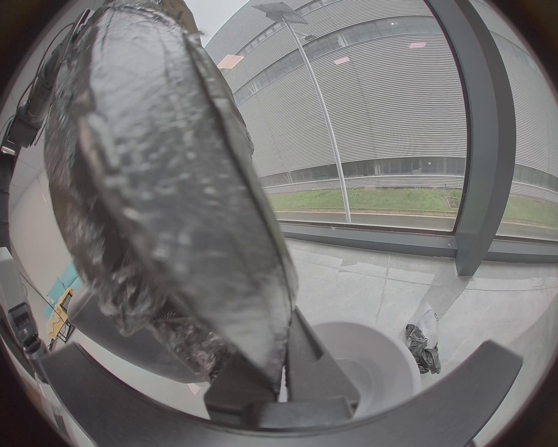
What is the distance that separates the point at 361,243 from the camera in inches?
21.73

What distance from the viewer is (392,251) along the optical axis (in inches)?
18.99

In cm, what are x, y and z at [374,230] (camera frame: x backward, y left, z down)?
(-55.2, -38.6, 2.7)

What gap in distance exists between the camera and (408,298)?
13.19 inches

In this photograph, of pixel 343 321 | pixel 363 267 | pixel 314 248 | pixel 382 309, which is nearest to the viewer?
pixel 343 321

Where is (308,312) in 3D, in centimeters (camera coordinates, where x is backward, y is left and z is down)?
(-44.6, -9.5, 28.8)

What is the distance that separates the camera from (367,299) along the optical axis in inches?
15.71

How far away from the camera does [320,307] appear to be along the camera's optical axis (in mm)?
445

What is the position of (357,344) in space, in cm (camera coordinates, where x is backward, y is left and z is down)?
(-19.9, -13.4, 20.6)

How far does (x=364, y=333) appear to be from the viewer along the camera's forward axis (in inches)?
7.09

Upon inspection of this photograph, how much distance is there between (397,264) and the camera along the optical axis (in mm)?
438

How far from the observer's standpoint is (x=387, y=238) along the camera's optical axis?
1.612 ft

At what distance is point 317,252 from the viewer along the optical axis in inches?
25.55

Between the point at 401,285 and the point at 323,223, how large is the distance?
43.0cm

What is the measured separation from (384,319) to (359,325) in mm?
257

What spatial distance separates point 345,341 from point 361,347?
0.03 meters

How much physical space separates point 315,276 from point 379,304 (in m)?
0.25

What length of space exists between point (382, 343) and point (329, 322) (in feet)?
0.29

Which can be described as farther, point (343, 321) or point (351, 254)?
point (351, 254)

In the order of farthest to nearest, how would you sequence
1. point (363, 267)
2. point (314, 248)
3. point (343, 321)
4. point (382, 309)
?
point (314, 248) > point (363, 267) > point (382, 309) > point (343, 321)

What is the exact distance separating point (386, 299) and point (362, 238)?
24.6 centimetres

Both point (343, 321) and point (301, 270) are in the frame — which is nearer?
point (343, 321)
